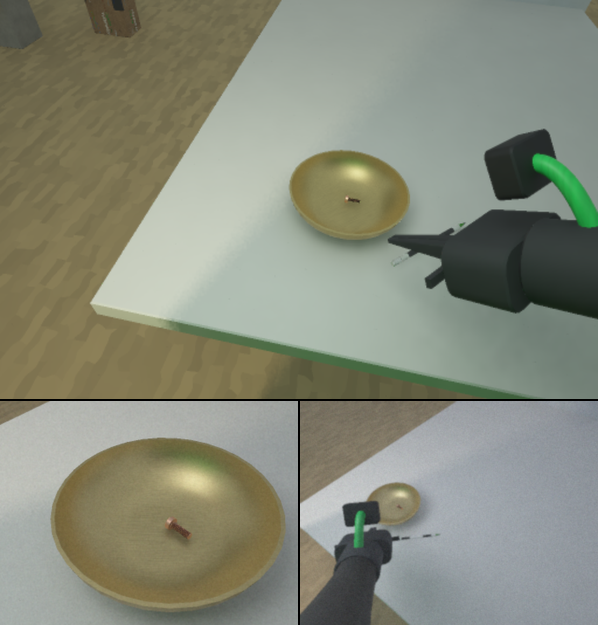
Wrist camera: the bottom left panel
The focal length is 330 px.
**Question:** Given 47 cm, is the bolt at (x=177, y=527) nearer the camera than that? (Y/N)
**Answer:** Y

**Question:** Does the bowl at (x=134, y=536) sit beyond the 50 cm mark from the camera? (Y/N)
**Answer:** N

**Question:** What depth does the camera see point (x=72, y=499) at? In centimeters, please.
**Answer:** around 28 cm

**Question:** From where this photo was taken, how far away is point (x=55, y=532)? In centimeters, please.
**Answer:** around 24 cm

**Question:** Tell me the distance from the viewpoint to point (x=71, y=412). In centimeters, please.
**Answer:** around 43 cm

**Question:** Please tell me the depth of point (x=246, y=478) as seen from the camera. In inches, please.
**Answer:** around 11 in

